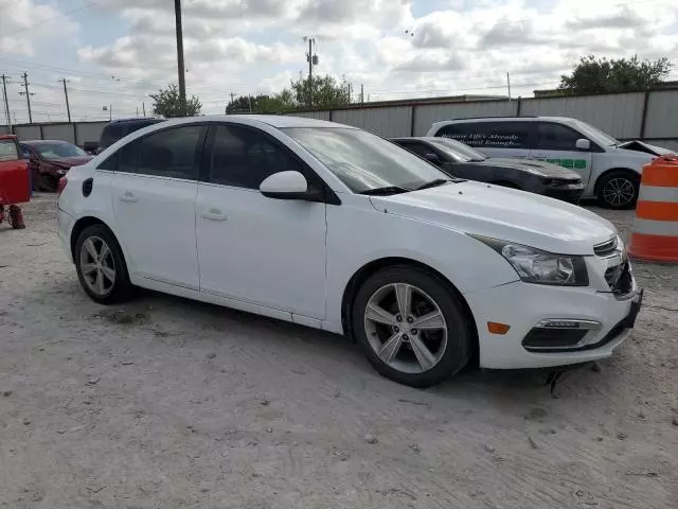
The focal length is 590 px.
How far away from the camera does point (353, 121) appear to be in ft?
76.7

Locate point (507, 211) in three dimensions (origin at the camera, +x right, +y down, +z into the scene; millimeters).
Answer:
(1012, -257, 3514)

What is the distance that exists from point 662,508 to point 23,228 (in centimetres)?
950

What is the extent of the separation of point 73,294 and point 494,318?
4027 mm

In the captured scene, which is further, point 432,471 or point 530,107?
point 530,107

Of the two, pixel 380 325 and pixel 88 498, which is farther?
pixel 380 325

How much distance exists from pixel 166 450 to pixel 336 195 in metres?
1.74

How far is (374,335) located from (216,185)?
1600mm

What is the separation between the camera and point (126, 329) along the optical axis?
179 inches

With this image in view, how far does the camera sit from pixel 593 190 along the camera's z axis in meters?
11.6

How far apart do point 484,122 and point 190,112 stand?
67.8 feet

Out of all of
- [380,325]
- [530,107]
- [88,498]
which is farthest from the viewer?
[530,107]

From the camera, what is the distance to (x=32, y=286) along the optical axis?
226 inches

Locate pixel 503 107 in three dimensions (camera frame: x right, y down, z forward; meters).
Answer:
(5.59, -4.98, 19.91)

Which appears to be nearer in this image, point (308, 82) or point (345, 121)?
point (345, 121)

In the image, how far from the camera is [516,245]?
124 inches

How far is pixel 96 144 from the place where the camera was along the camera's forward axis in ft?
62.4

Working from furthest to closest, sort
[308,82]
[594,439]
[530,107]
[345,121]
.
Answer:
[308,82]
[345,121]
[530,107]
[594,439]

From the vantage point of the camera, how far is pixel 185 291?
4457 millimetres

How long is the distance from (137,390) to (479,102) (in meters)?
19.0

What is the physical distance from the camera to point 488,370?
3.47 metres

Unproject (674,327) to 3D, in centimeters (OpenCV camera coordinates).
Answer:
(258, 56, 452)

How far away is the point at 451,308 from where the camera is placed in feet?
10.6
